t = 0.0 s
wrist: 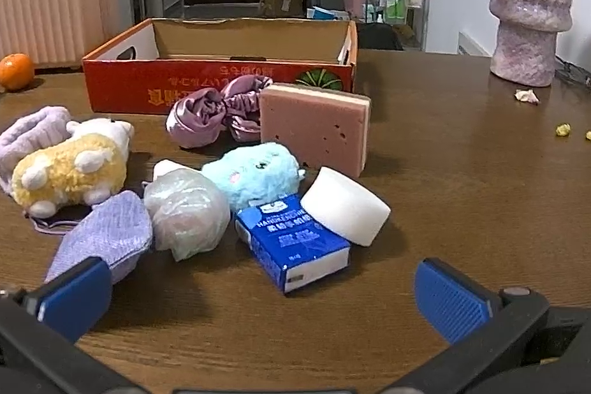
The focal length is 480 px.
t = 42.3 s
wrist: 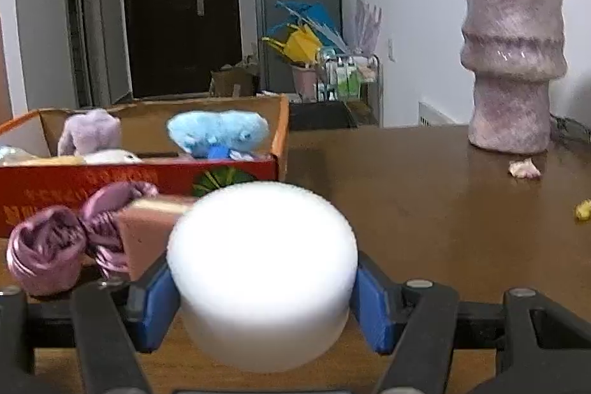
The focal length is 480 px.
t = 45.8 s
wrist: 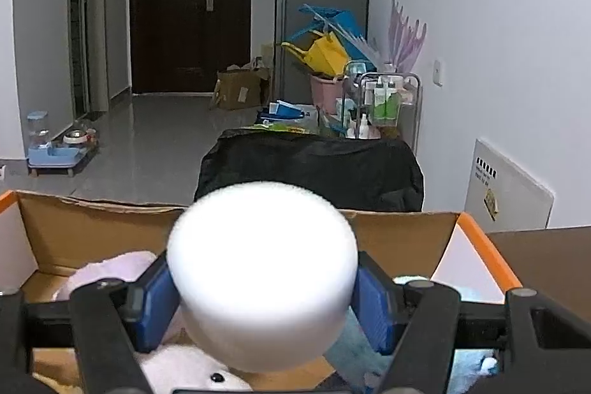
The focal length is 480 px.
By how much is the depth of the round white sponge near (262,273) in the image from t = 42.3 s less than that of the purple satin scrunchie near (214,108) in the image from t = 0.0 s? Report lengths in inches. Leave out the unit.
14.2
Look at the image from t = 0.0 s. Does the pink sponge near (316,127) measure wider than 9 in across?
No
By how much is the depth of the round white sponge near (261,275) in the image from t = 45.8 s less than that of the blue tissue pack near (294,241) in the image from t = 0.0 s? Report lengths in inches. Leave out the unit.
7.8
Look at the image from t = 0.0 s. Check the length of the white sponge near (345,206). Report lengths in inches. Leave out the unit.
2.4
